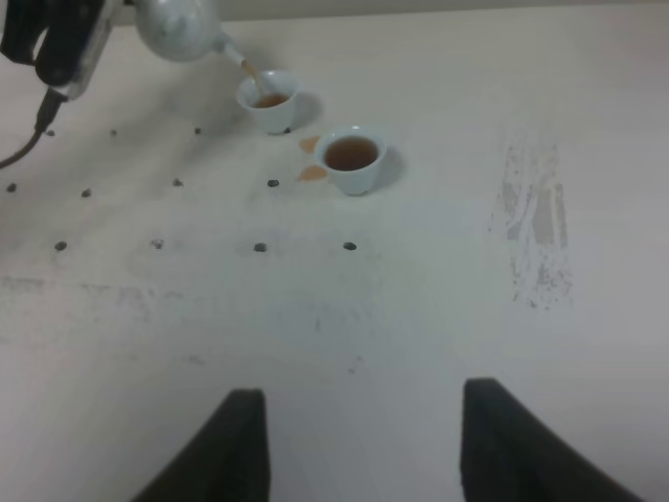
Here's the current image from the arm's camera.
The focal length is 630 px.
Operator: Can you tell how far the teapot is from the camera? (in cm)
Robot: 47.2 cm
